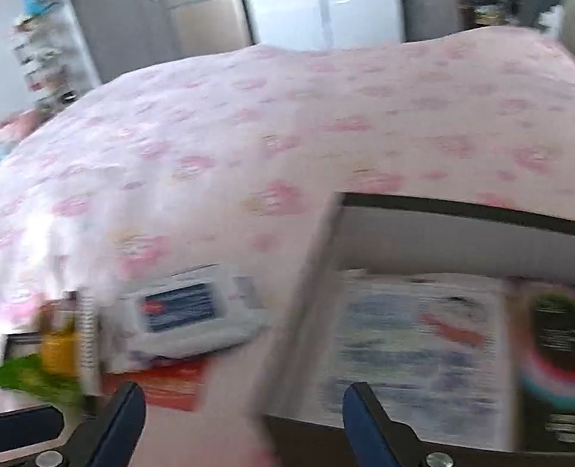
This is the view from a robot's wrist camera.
Estimate the distance from the camera to the spot at column 211, row 72.
[1] 50.0 centimetres [2] 100.9 centimetres
Answer: [2]
Relative to the camera, is the open box @ column 475, row 223 farther off than the spot at column 131, row 12?
[1] No [2] Yes
Answer: [1]
The spot at column 189, row 97 — depth?
[1] 90.8 centimetres [2] 59.1 centimetres [3] 139.7 centimetres
Answer: [1]
Between the spot at column 339, row 61 and the spot at column 168, row 350, what's closest to the camera?
[1] the spot at column 339, row 61 [2] the spot at column 168, row 350
Answer: [2]
Along the viewing direction, how far away is the spot at column 399, row 402?
[1] 5.1 centimetres [2] 11.2 centimetres [3] 53.8 centimetres [4] 24.6 centimetres
Answer: [4]
Is the spot at column 476, row 105 more than 90 centimetres from where the picture was taken?
[1] No [2] Yes
Answer: [1]
